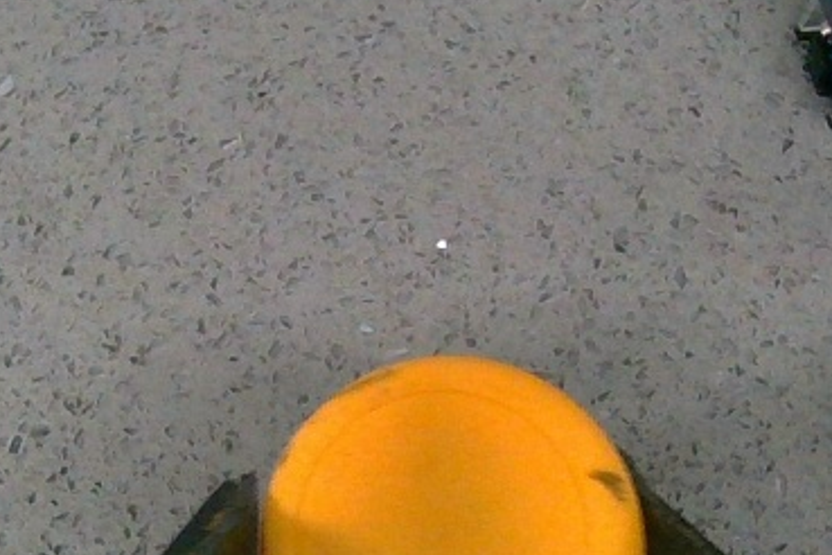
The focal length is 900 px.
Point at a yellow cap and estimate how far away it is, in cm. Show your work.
Position in the image: (456, 529)
Endpoints: (262, 553), (643, 553)
Apparent span = 643 − 262 = 381 px
Physical span ≈ 3.6 cm
Distance from the camera = focal length × physical span / apparent span = 900 × 3.6 / 381 = 8.5 cm
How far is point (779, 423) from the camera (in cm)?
16.6
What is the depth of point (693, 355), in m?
0.173
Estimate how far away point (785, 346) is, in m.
0.173
